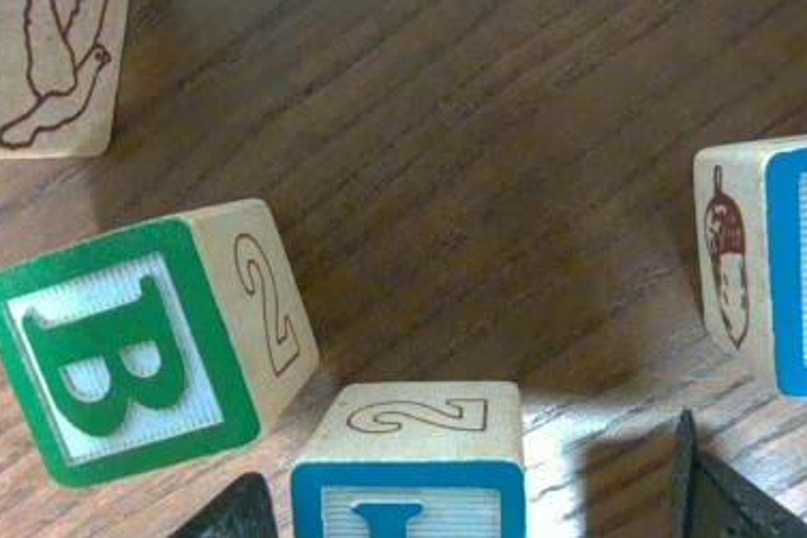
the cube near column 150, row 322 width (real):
1.5 in
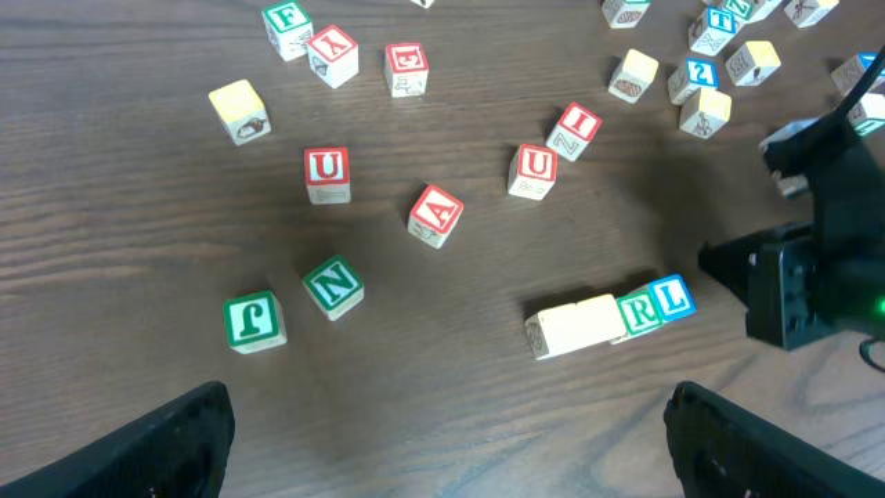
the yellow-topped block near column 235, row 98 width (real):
1.2 in
